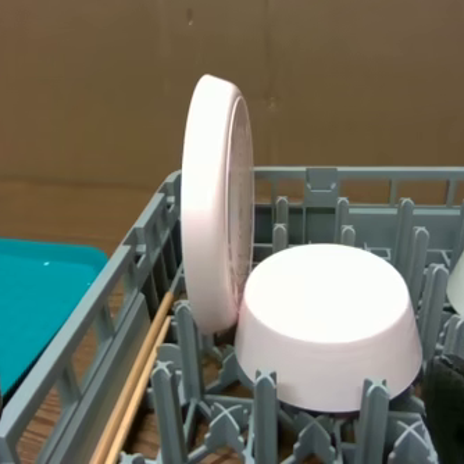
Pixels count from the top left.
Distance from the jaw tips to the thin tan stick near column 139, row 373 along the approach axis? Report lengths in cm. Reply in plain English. In the pointing direction, the distance still to close between the jaws and the thin tan stick near column 139, row 373 is 16.5 centimeters.
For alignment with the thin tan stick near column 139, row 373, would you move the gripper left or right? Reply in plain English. Measured against the claw, the thin tan stick near column 139, row 373 lies left.
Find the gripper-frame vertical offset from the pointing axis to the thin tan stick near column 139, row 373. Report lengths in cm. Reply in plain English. For the arm to point straight at the thin tan stick near column 139, row 373, its up/down shift in the gripper's frame is 16.0 centimeters down.
